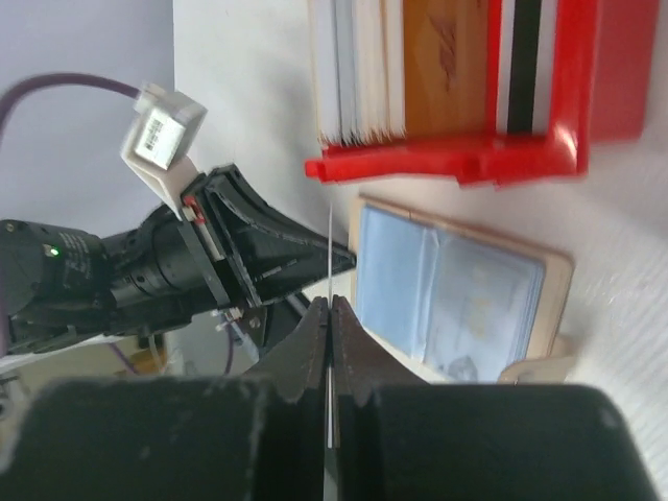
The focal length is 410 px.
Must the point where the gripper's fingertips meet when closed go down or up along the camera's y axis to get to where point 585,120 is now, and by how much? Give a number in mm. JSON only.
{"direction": "up", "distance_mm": 54}

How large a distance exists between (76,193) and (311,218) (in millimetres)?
490

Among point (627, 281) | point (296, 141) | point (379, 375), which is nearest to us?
point (379, 375)

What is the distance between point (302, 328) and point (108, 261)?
22.8 cm

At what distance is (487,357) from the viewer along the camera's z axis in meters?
0.237

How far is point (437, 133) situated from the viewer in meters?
0.191

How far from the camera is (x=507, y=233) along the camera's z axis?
21.5cm

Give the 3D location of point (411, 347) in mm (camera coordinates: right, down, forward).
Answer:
(54, 64, 287)

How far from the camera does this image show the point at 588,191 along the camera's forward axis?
0.588ft

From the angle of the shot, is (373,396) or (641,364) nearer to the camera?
(373,396)

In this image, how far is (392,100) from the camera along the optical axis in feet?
0.606

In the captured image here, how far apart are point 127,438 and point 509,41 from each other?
0.712ft

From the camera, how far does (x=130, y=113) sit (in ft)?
2.058

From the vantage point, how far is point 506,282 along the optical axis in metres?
0.218

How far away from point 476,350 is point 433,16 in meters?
0.180

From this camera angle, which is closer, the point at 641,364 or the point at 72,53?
the point at 641,364

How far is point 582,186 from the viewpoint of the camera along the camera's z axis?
0.593ft

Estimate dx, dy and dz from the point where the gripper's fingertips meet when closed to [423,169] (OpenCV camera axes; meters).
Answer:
(0.034, -0.050, 0.001)

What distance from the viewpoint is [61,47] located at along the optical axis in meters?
0.536

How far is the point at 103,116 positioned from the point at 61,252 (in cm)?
45.8

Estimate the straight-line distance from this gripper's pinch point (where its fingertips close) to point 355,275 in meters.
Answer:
0.175

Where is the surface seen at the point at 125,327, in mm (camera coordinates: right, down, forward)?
(-156, 53, 302)

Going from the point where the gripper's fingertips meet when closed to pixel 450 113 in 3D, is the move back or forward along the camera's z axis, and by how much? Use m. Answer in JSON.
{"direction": "forward", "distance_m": 0.043}

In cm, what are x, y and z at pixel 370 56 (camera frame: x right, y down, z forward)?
(1.6, -9.4, 19.0)

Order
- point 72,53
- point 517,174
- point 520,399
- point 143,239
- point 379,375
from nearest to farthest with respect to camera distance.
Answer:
point 520,399, point 379,375, point 517,174, point 143,239, point 72,53

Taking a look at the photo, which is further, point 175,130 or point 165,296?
point 165,296

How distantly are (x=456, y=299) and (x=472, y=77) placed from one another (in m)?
0.124
